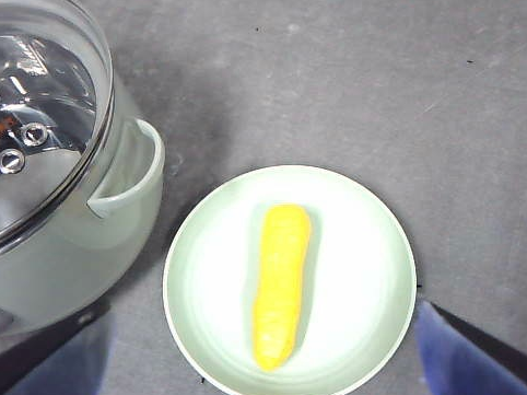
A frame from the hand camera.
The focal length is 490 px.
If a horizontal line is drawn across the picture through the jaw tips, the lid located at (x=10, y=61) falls above it.
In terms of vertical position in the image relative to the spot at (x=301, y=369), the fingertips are further up.
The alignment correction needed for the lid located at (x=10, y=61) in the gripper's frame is 8.4 inches left and 1.7 inches up.
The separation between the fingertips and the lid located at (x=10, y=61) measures 15.3 inches.
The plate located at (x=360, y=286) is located 11.0 inches from the end effector's fingertips.
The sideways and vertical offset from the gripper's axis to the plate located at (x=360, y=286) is 3.0 inches right and 4.9 inches down.
